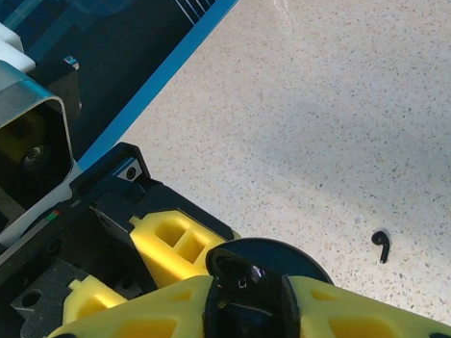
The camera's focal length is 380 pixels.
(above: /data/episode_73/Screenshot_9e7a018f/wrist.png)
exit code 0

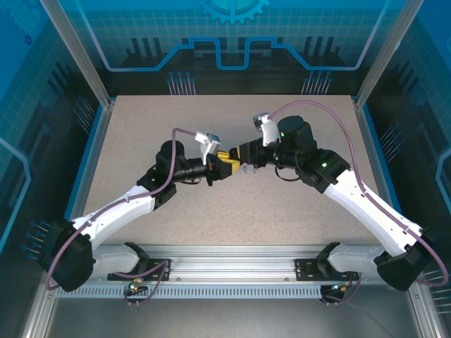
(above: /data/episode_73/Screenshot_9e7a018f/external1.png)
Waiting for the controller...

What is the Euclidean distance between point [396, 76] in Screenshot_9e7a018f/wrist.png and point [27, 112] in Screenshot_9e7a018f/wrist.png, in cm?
47.6 cm
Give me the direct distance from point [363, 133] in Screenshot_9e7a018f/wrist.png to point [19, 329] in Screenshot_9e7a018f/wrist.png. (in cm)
41.6 cm
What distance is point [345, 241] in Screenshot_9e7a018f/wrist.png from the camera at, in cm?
40.7 cm
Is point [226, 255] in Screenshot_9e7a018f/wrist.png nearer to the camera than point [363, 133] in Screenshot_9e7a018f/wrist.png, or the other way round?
point [226, 255] in Screenshot_9e7a018f/wrist.png
